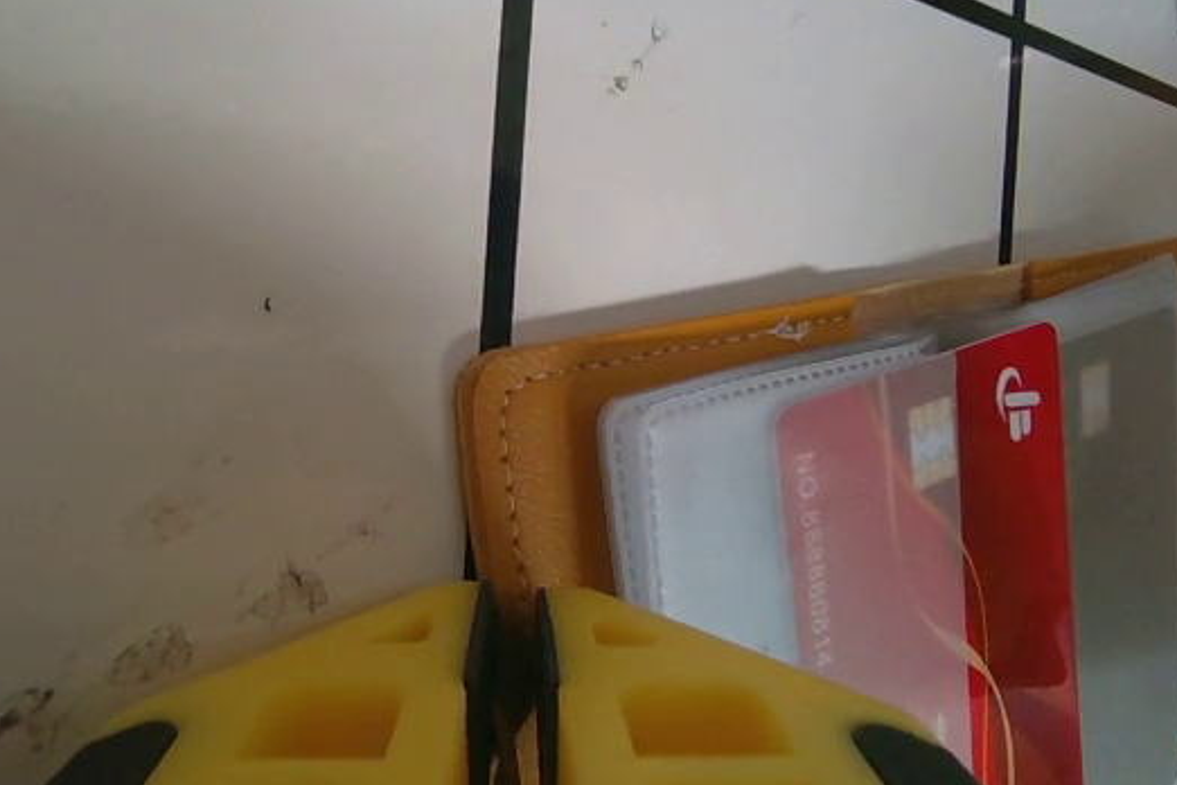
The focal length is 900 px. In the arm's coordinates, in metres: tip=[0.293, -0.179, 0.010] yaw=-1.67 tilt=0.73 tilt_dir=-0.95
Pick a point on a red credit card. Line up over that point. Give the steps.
Red credit card: pixel (1009, 375)
Spot straight below the gripper: (514, 628)
Gap right in the image ≈ 0.071 m
Gap up in the image ≈ 0.024 m
Image right, in the arm's axes = (cos(yaw), sin(yaw)) = (cos(-1.67), sin(-1.67)) = (-0.099, -0.995)
Image up, in the arm's axes = (-sin(yaw), cos(yaw)) = (0.995, -0.099)
Move = gap right × image right + gap up × image up = 0.071 × (-0.099, -0.995) + 0.024 × (0.995, -0.099) = (0.017, -0.073) m
New position = tip + move = (0.293, -0.179) + (0.017, -0.073) = (0.310, -0.252) m
Distance to move = √(0.017² + (-0.073)²) = 0.075 m
Lined up before the move (within 0.02 m)? 0.075 ≥ 0.02, so no
